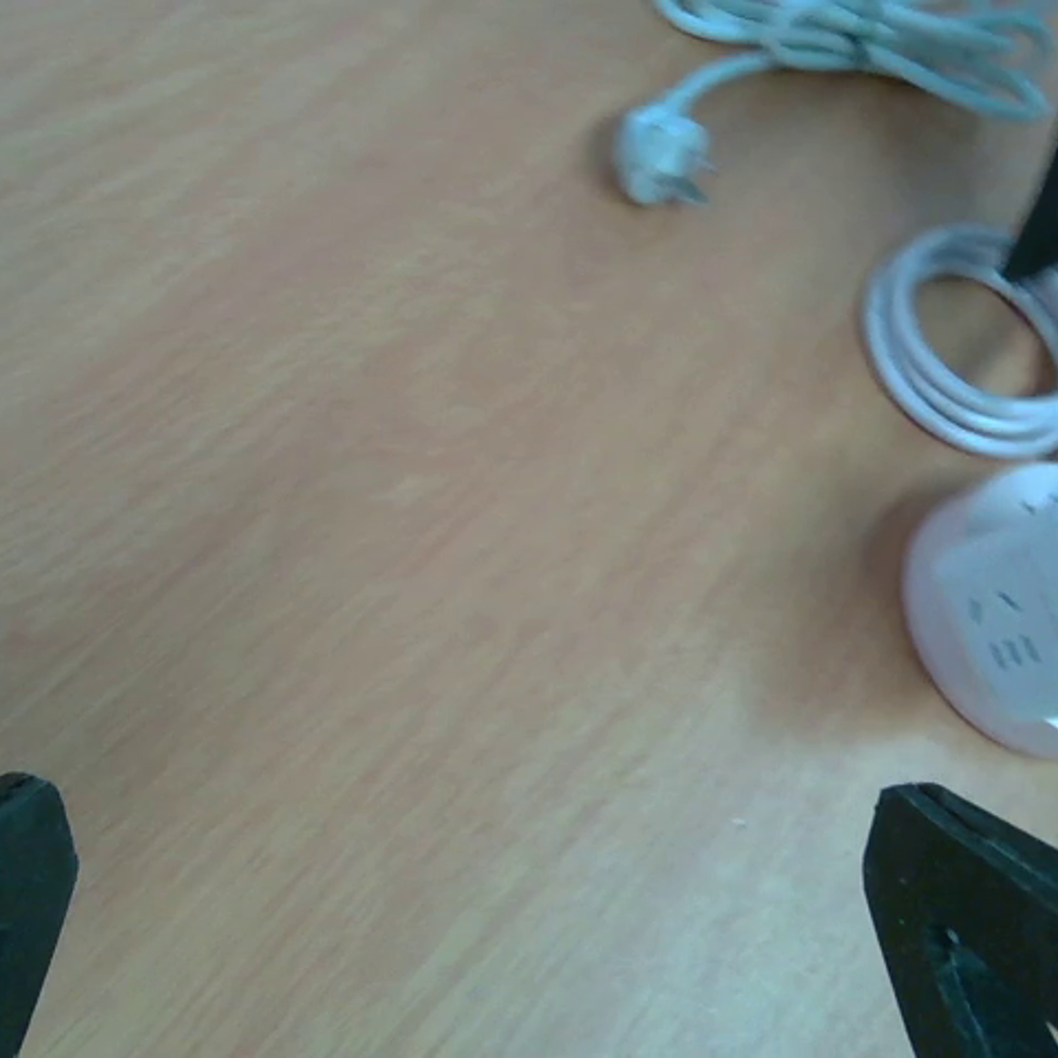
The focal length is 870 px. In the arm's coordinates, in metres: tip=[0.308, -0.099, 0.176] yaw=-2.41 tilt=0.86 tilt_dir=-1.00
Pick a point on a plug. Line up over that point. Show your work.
Plug: pixel (660, 148)
Going straight down, the gripper lands at: (366, 856)
Error right in the picture ~ 0.096 m
Error up in the picture ~ 0.252 m
Picture right, in the arm's axes = (cos(yaw), sin(yaw)) = (cos(-2.41), sin(-2.41)) = (-0.744, -0.668)
Picture up, in the arm's axes = (-sin(yaw), cos(yaw)) = (0.668, -0.744)
Move = error right * picture right + error up * picture up = 0.096 * (-0.744, -0.668) + 0.252 * (0.668, -0.744) = (0.097, -0.252) m
Goal = tip + move = (0.308, -0.099) + (0.097, -0.252) = (0.405, -0.351) m
Length of the move = sqrt(0.097**2 + (-0.252)**2) = 0.270 m
Lined up before moving (within 0.02 m)? 0.270 >= 0.02, so no
